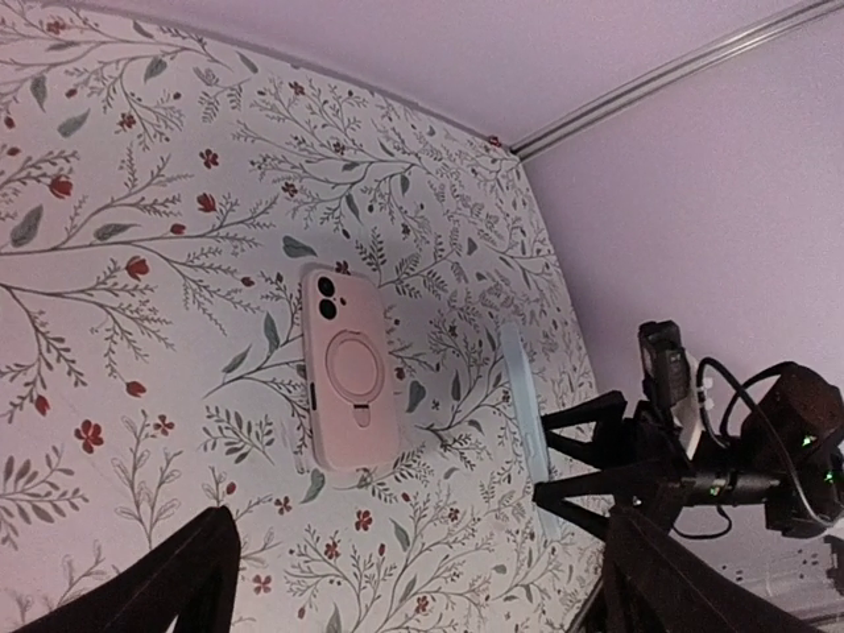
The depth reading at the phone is three hundred thirty millimetres.
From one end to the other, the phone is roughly one hundred forty-nine millimetres.
